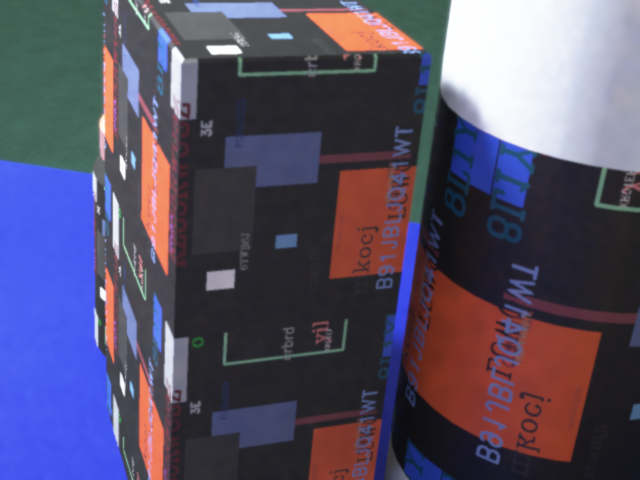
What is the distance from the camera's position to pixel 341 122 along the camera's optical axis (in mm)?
263

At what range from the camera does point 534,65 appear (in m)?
0.249

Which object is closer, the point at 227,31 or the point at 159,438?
the point at 227,31

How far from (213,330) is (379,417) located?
2.46 inches

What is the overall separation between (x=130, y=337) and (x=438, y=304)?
10.4 cm

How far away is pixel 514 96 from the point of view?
0.255 metres

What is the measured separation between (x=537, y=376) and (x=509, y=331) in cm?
1.4

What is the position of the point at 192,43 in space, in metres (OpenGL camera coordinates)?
(-0.030, 0.046, -0.253)

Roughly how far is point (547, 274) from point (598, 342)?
0.074ft

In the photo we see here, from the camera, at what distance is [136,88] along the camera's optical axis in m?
0.296

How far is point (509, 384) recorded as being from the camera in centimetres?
28.3

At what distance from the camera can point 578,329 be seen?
0.887 feet

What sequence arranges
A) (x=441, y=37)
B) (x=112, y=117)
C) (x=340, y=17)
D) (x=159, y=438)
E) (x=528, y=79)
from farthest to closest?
(x=441, y=37) > (x=112, y=117) > (x=159, y=438) > (x=340, y=17) > (x=528, y=79)

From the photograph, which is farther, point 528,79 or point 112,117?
point 112,117

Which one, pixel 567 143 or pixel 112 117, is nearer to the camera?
pixel 567 143

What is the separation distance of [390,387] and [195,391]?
0.163 m

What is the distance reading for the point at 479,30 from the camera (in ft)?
0.854

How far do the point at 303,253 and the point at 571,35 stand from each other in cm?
8.6

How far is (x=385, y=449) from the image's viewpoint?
39.9cm

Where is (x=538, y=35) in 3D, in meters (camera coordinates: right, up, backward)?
(0.050, 0.047, -0.246)

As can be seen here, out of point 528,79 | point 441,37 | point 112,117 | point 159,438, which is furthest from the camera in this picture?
point 441,37

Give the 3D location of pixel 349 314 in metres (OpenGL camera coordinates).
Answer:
(0.008, -0.020, -0.291)

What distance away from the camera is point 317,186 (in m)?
0.269
